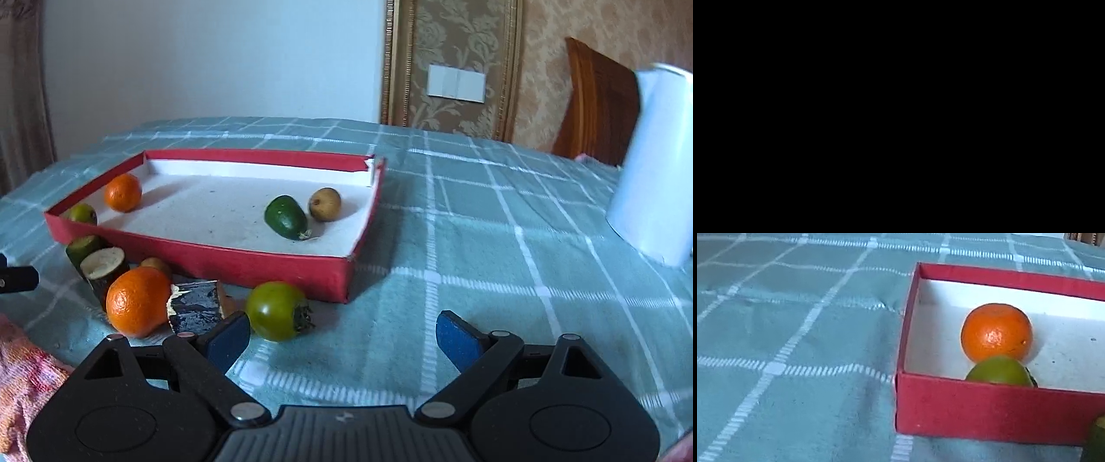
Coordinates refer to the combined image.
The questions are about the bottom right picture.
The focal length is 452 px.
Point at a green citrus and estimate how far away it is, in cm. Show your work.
Location: (999, 370)
Endpoints: (972, 368), (1029, 372)
Apparent size = sqrt((1029 - 972)**2 + (372 - 368)**2) = 57 px
Real size ~ 2.8 cm
Distance from the camera = focal length * real size / apparent size = 452 * 2.8 / 57 = 22.2 cm
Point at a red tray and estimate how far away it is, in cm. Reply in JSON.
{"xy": [1040, 414], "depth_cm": 20.9}
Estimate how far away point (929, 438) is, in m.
0.217
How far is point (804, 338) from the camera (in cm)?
29.5
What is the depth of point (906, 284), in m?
0.412
